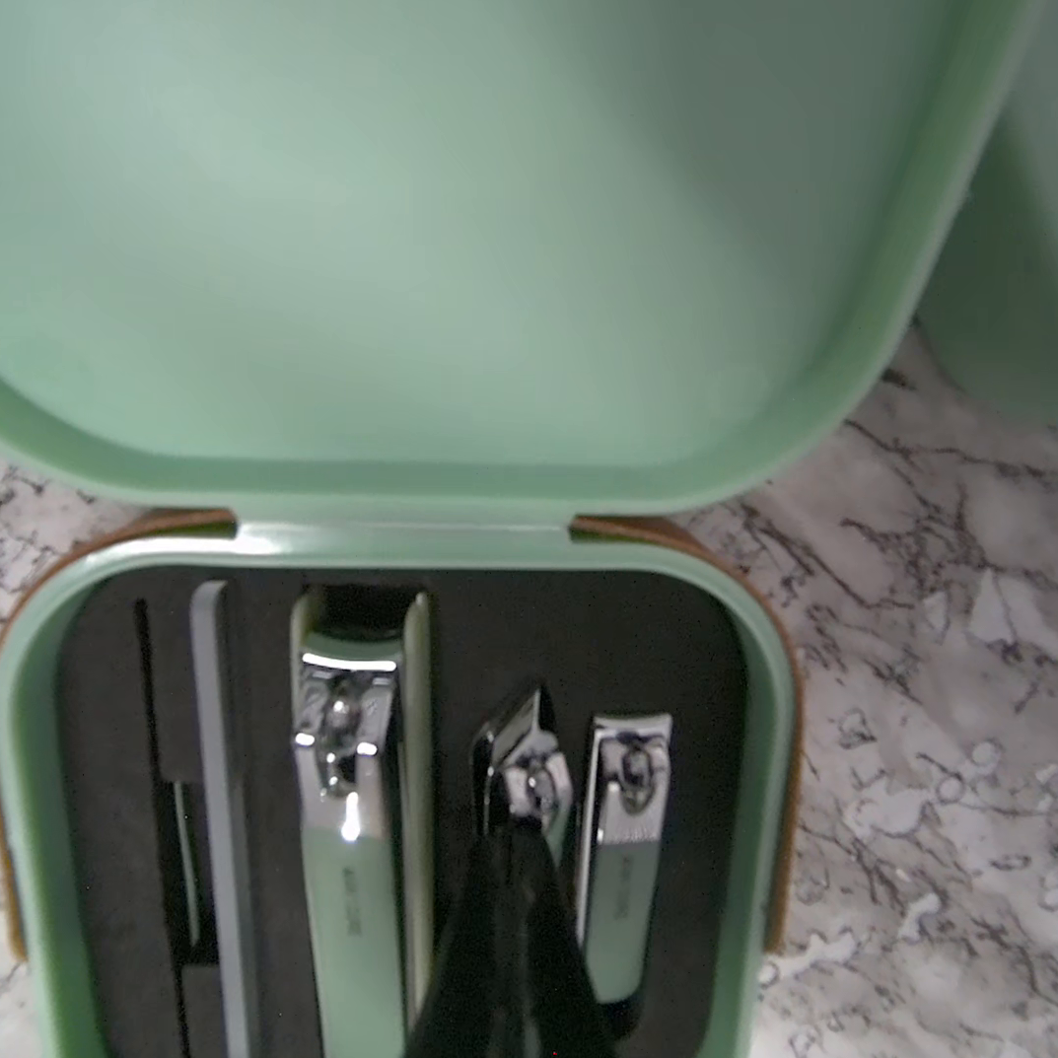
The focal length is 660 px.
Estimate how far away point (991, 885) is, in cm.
12.6
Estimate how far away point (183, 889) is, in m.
0.099
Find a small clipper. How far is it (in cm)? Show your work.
Pixel: (624, 806)
Opposite edges: (577, 852), (658, 862)
Size in pixels = √((658 − 577)² + (862 − 852)²) = 82 px
True size ≈ 1.3 cm
Distance = focal length × true size ÷ size in pixels = 660 × 1.3 ÷ 82 = 10.5 cm
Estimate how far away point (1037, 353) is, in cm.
8.3
